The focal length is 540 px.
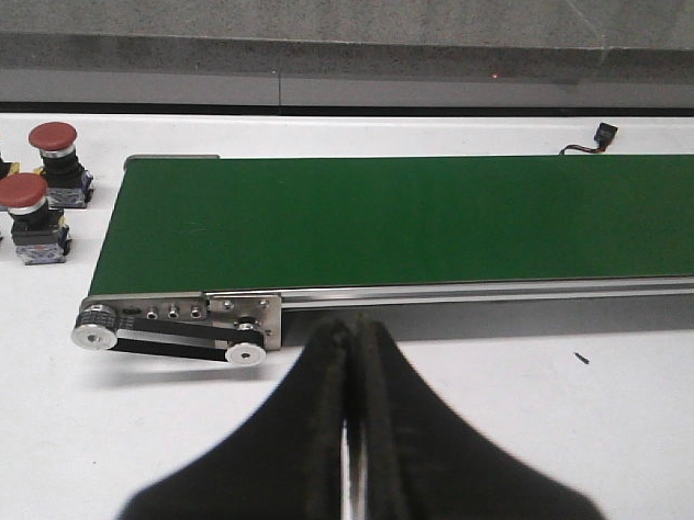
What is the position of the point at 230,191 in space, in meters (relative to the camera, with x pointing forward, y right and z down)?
(0.446, -0.097, -0.057)

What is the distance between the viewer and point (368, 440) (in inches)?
3.15

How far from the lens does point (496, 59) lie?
0.615 metres

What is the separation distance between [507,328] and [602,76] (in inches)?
14.85

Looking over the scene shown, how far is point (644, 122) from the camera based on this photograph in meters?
0.698

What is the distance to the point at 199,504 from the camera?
0.171ft

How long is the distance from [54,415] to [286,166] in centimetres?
25.6

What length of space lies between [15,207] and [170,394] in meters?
0.186

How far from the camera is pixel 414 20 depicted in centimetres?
63.6

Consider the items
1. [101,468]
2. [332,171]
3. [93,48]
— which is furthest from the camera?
[93,48]

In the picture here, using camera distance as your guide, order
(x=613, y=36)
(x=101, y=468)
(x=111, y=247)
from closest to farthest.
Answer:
(x=101, y=468) → (x=111, y=247) → (x=613, y=36)

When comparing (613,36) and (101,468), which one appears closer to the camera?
(101,468)

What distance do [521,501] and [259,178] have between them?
0.426 meters

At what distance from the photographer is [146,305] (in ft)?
1.204

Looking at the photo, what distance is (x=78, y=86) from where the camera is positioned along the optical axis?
603 millimetres

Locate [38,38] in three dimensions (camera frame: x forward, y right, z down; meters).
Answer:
(0.553, -0.316, -0.227)

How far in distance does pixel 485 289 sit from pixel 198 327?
8.11 inches

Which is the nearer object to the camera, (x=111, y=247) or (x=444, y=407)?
(x=444, y=407)

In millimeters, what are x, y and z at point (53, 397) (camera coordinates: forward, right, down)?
(389, -206, 96)

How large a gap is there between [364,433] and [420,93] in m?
0.618

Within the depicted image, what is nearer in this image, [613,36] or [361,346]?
[361,346]

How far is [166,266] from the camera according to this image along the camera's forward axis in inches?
15.18

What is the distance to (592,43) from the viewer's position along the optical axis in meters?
0.626
